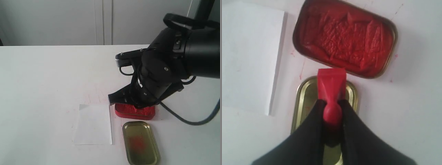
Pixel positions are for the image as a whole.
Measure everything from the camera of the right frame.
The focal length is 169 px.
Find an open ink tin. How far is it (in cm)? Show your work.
Pixel: (345, 38)
Edge pixels: (297, 19), (391, 53)
Span in the image = √((391 - 297)² + (53 - 19)²) = 100 px
Actual span ≈ 13.5 cm
Depth = focal length · actual span / span in the image = 169 · 13.5 / 100 = 22.8 cm
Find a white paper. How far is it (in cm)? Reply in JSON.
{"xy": [250, 55], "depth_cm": 23.5}
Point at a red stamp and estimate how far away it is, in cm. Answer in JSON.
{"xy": [331, 81], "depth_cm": 11.6}
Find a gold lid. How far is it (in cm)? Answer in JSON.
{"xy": [301, 99], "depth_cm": 23.7}
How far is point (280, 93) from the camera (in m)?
0.238
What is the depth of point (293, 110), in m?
0.239
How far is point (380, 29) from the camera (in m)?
0.232
